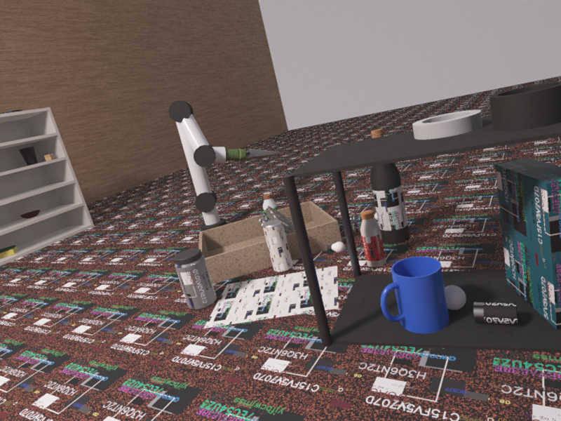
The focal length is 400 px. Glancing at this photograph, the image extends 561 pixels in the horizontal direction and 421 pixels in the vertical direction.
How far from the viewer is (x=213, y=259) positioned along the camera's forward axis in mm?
1089

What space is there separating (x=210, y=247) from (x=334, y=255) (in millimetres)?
481

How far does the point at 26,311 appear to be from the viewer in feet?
4.075

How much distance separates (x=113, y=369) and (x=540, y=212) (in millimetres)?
809

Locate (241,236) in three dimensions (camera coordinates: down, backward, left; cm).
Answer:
(9.1, -139.1, 13.5)

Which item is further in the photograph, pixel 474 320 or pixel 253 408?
pixel 474 320

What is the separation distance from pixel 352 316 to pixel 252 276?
378 mm

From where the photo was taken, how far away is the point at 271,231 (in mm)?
1033

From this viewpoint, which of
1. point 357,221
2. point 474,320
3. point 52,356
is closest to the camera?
point 474,320

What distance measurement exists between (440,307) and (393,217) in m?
0.411

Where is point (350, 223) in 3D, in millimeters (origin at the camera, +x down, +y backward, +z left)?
(29, -899, -156)

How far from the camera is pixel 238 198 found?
2.127 meters

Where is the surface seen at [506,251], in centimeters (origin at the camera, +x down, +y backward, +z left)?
(7.4, -72.8, -40.9)

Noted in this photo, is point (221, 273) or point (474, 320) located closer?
point (474, 320)

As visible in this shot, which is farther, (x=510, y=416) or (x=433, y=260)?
(x=433, y=260)

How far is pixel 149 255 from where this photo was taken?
4.948ft

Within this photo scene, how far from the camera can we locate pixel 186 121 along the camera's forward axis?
1.475 m

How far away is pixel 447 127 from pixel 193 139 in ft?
3.368

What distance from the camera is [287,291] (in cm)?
95.2

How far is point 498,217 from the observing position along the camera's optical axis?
3.539 ft

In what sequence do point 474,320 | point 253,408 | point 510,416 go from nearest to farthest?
point 510,416, point 253,408, point 474,320

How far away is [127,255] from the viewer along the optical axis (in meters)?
1.589

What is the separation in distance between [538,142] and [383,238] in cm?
114.9
